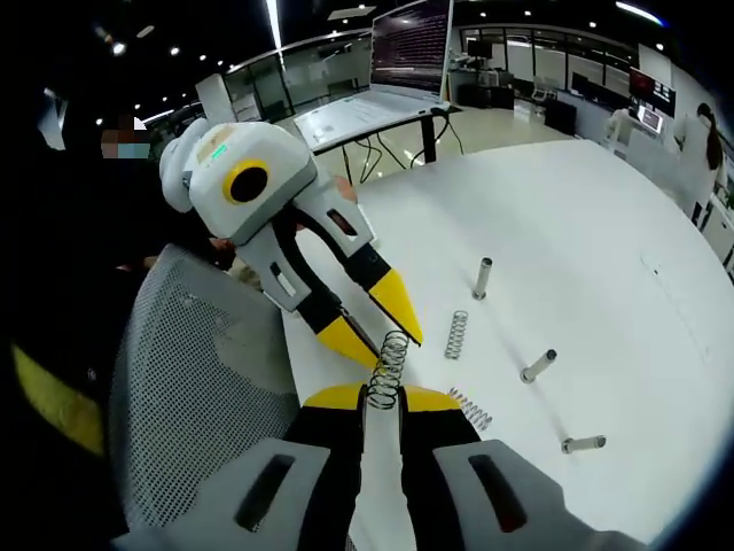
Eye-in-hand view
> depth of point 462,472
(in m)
0.045 m.
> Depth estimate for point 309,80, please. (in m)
3.868 m.
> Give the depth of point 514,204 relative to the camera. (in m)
0.362 m.
